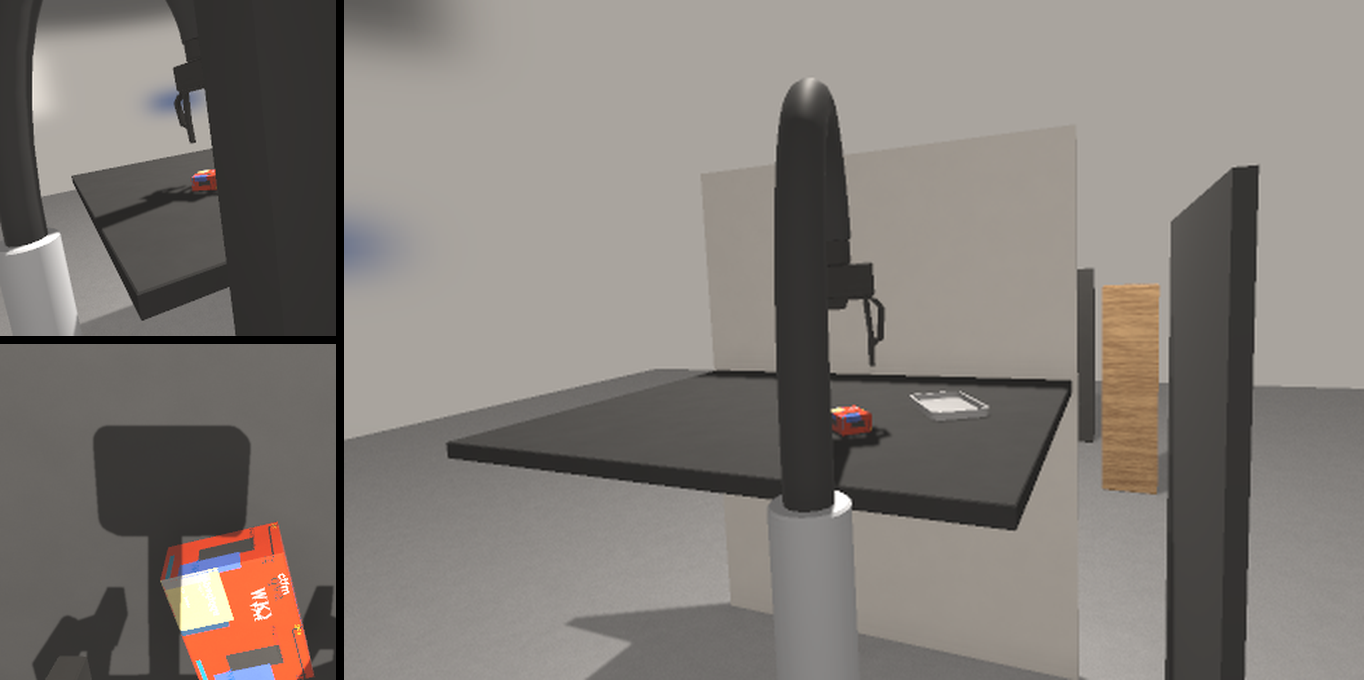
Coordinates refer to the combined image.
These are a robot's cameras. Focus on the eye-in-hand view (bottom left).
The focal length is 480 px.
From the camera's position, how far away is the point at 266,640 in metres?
0.208

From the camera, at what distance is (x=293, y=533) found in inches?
8.55

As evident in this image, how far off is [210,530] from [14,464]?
0.090m

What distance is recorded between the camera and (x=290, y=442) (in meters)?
0.200

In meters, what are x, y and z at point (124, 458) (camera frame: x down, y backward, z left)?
(-0.023, -0.212, 0.018)

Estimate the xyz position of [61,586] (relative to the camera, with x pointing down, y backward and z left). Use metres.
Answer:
(0.037, -0.245, 0.052)

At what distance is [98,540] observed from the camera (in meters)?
0.231

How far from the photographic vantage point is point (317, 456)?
201mm

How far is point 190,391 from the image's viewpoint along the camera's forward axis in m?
0.196

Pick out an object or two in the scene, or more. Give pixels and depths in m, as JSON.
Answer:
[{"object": "box", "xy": [238, 610], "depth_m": 0.203}]

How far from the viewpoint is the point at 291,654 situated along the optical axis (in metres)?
0.210

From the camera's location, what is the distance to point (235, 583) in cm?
19.7
